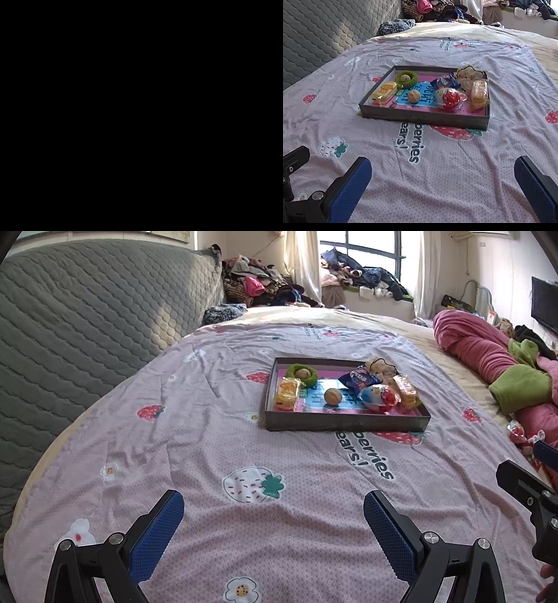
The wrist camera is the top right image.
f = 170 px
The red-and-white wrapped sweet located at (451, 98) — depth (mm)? 367 mm
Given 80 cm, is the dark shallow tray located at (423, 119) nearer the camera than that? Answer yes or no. Yes
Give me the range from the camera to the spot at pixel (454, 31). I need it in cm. 120.1 cm
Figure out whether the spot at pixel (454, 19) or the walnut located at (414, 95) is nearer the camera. The walnut located at (414, 95)
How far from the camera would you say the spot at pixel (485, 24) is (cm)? 224.3 cm
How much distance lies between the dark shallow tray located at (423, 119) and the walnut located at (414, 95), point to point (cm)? 7.8 cm
